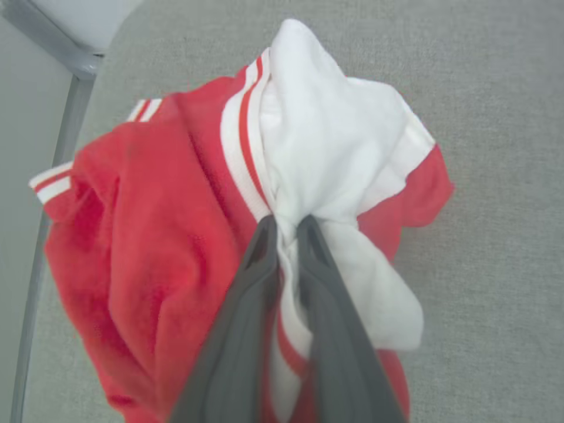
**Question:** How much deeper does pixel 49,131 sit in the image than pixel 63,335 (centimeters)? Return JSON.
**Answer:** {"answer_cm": 34.1}

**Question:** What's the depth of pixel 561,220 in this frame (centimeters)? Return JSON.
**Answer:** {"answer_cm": 15.7}

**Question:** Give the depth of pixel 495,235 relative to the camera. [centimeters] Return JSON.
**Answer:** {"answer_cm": 16.2}

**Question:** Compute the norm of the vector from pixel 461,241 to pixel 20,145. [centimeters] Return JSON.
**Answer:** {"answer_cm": 67.1}

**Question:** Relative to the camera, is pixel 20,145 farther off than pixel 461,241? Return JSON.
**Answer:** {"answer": true}

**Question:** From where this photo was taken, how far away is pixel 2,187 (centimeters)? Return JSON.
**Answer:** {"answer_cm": 48.1}

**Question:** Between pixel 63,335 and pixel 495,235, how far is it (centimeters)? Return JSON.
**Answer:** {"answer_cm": 30.0}

